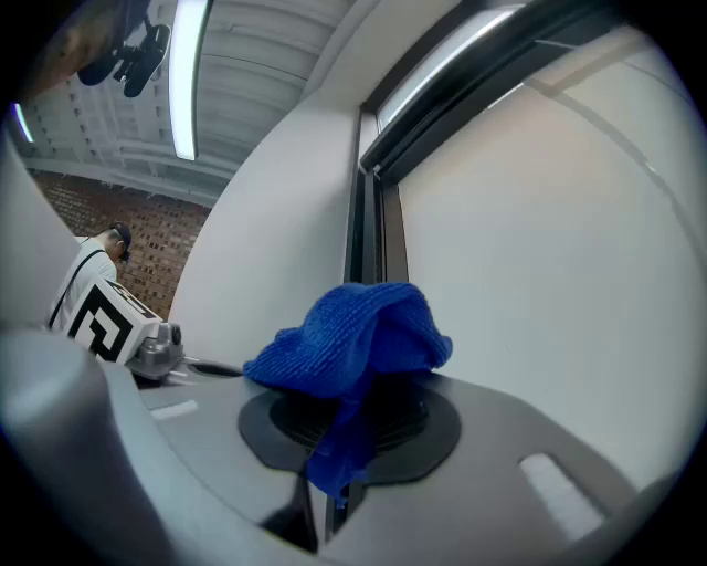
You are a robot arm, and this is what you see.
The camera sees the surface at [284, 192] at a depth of 331 millimetres.
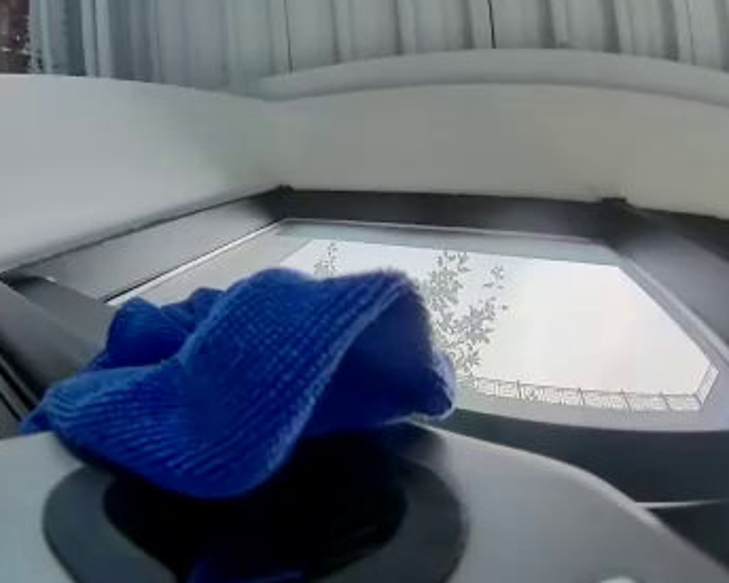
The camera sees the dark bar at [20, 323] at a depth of 150 millimetres.
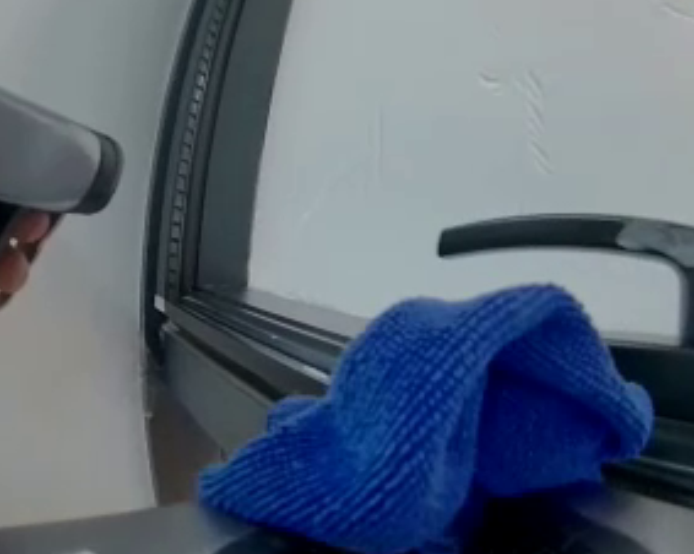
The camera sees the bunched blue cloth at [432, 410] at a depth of 64 millimetres.
